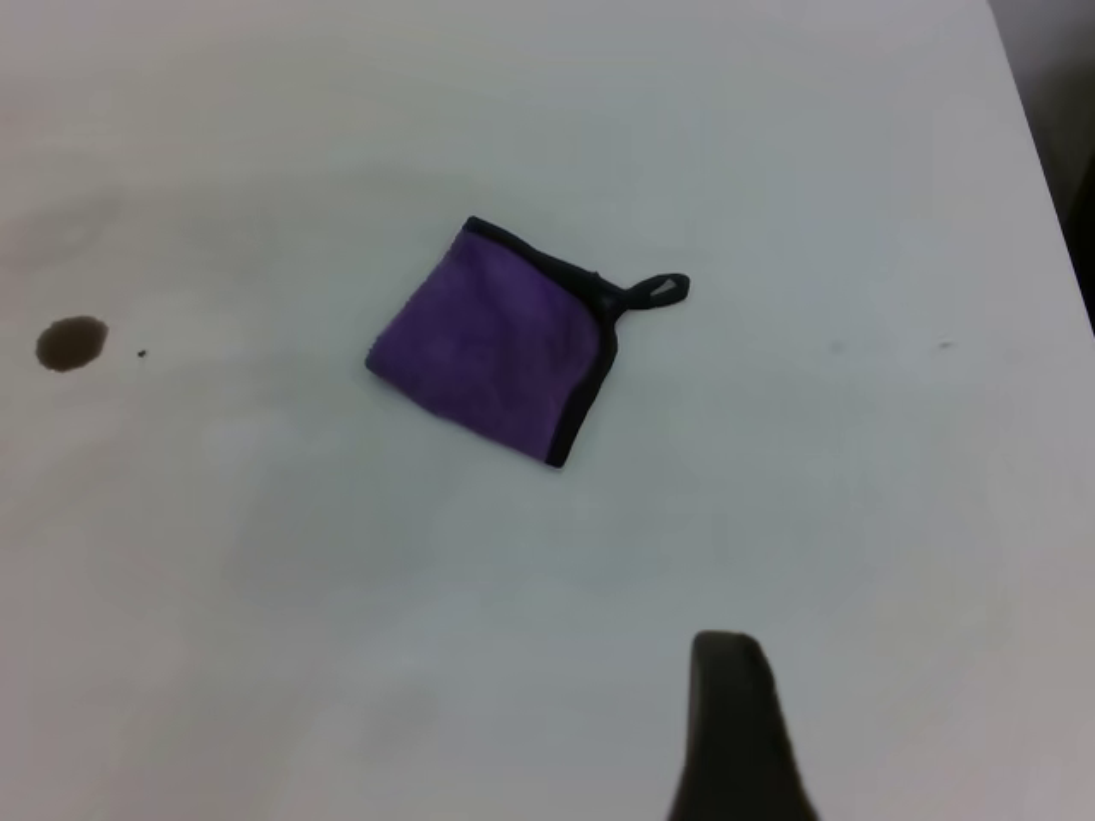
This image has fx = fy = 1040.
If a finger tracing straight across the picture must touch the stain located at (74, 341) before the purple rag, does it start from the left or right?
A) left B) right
A
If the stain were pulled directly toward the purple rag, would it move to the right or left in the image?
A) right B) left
A
